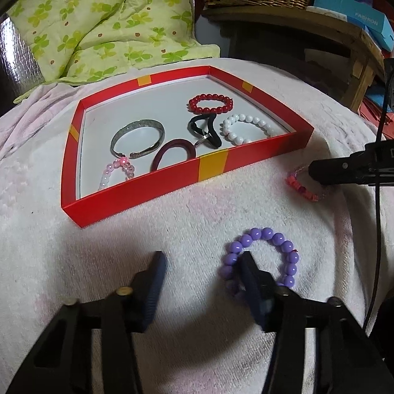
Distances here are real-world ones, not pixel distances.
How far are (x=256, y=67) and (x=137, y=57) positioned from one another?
43.6cm

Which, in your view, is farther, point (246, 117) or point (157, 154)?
point (246, 117)

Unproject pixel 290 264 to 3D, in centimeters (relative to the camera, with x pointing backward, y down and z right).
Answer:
(-11.5, 4.8, 6.7)

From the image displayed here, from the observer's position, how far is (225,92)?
280 millimetres

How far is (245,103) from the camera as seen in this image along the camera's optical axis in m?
0.255

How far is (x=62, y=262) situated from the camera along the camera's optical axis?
4.79 inches

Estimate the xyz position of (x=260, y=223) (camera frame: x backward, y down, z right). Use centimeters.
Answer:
(-13.8, 2.0, 4.9)

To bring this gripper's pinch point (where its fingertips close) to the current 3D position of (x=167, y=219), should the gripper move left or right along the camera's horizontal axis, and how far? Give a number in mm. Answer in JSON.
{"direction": "left", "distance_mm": 26}

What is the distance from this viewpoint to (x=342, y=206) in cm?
14.3

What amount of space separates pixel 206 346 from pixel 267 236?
8.9 cm

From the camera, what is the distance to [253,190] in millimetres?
158

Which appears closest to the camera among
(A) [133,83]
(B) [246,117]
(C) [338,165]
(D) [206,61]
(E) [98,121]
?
(C) [338,165]

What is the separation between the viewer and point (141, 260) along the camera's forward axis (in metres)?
0.124

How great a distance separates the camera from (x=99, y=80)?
45.1 centimetres

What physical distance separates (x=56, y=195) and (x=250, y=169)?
0.214 meters

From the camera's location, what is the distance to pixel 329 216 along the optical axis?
0.139 meters

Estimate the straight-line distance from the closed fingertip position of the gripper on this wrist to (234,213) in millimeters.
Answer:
43

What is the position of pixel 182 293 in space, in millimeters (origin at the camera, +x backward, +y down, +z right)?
(-111, 64, -10)

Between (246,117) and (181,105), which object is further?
(181,105)

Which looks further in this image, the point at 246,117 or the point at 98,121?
the point at 98,121

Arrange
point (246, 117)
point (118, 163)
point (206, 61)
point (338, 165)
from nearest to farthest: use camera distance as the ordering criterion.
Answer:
point (338, 165), point (118, 163), point (246, 117), point (206, 61)

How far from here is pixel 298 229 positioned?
134 mm

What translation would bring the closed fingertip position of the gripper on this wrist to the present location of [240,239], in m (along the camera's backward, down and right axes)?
(-0.001, -0.011, 0.029)

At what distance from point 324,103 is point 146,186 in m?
0.429

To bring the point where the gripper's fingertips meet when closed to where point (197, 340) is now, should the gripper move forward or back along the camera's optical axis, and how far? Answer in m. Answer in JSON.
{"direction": "back", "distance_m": 0.036}

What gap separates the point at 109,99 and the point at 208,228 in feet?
1.002
